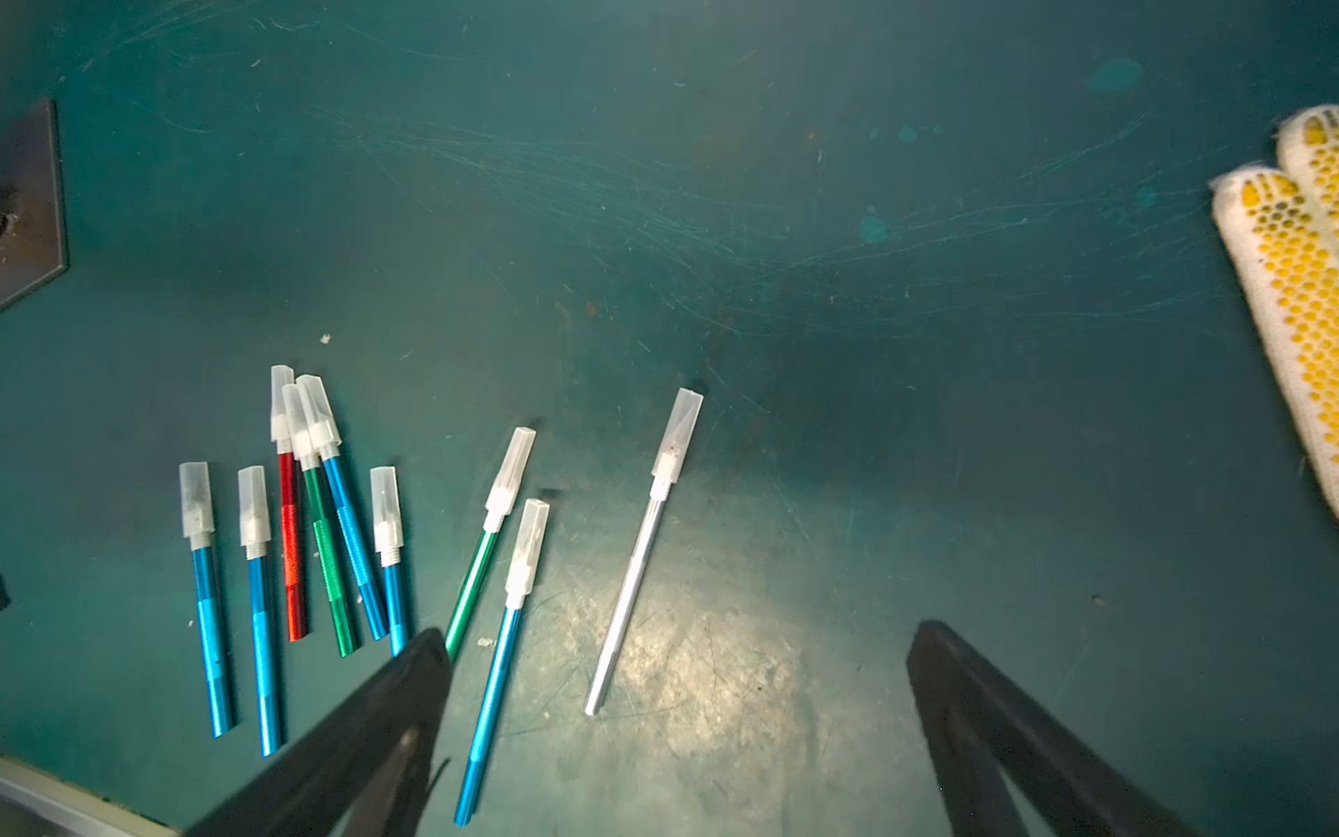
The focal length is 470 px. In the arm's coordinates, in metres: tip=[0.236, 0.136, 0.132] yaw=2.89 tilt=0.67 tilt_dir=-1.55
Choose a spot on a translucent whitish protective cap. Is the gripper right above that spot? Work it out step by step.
Translucent whitish protective cap: pixel (537, 510)
Going straight down, the gripper lands at: (728, 564)
Offset right in the image: about -0.093 m
Offset up in the image: about 0.020 m
Image right, in the arm's axes = (cos(yaw), sin(yaw)) = (cos(2.89), sin(2.89)) = (-0.969, 0.249)
Image up, in the arm's axes = (-sin(yaw), cos(yaw)) = (-0.249, -0.969)
Move = offset right * image right + offset up * image up = -0.093 * (-0.969, 0.249) + 0.020 * (-0.249, -0.969) = (0.085, -0.043) m
Target = tip + move = (0.236, 0.136) + (0.085, -0.043) = (0.321, 0.093) m
Distance to move = sqrt(0.085^2 + (-0.043)^2) = 0.095 m
Lined up (within 0.02 m)? 0.095 >= 0.02, so no
